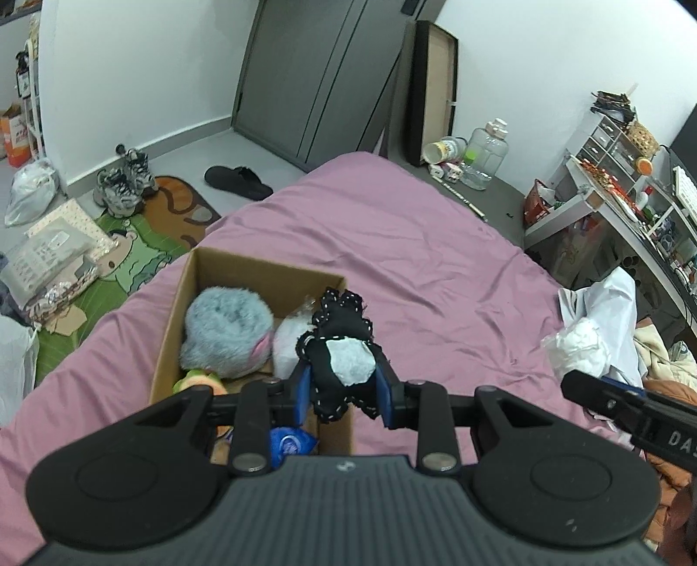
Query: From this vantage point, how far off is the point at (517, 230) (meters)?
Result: Estimated at 0.807 m.
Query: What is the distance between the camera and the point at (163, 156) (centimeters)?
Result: It's roughly 118.1 cm from the lens.
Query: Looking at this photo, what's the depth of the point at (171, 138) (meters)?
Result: 1.178 m from the camera.
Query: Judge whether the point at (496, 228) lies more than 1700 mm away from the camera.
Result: no
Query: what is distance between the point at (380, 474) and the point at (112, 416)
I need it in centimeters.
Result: I get 29.9 cm.
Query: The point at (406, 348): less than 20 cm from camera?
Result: no
